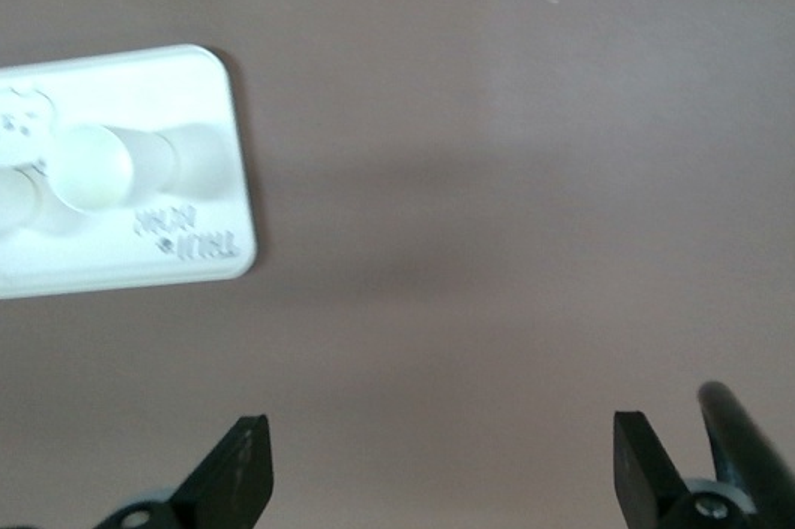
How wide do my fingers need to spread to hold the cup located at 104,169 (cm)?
6.8 cm
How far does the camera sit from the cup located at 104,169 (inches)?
19.1 in
